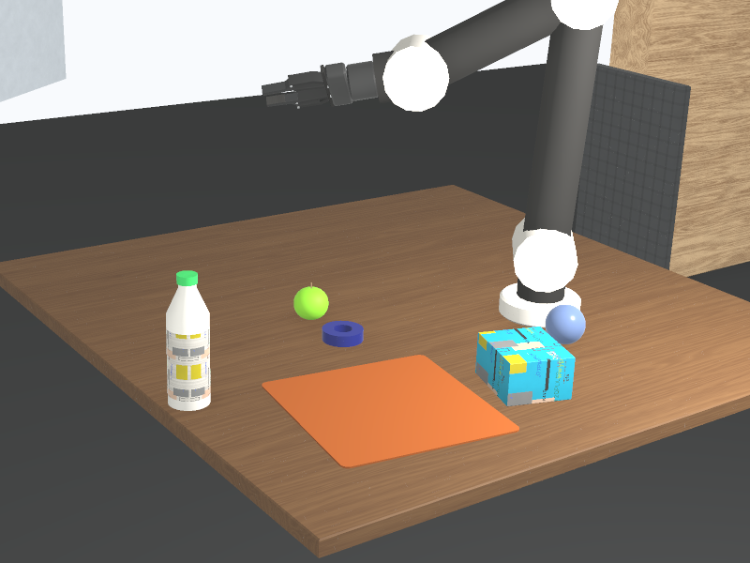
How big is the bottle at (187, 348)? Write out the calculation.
Actual span ≈ 20.6 cm
Edges: (187, 270), (188, 410)
Apparent span = √((188 - 187)² + (410 - 270)²) = 140 px
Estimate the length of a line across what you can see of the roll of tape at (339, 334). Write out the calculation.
Actual span ≈ 6.7 cm
Edges: (322, 334), (363, 334)
Apparent span = 363 - 322 = 41 px
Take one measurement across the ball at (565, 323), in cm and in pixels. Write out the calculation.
Actual span ≈ 6.6 cm
Edges: (550, 310), (581, 337)
Apparent span = √((581 - 550)² + (337 - 310)²) = 41 px
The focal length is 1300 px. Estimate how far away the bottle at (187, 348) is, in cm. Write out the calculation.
Distance = focal length × actual span / apparent span = 1300 × 20.6 / 140 = 191.3 cm
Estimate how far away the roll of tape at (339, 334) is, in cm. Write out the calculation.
Distance = focal length × actual span / apparent span = 1300 × 6.7 / 41 = 212.4 cm
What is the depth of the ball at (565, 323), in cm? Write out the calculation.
Distance = focal length × actual span / apparent span = 1300 × 6.6 / 41 = 209.3 cm
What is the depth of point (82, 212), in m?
4.853
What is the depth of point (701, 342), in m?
2.187
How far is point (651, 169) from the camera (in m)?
3.917
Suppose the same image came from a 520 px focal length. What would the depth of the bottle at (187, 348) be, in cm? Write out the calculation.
Distance = focal length × actual span / apparent span = 520 × 20.6 / 140 = 76.5 cm
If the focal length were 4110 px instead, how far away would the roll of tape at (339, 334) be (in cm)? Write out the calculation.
Distance = focal length × actual span / apparent span = 4110 × 6.7 / 41 = 671.6 cm
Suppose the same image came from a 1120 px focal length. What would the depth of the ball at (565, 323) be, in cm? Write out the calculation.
Distance = focal length × actual span / apparent span = 1120 × 6.6 / 41 = 180.3 cm
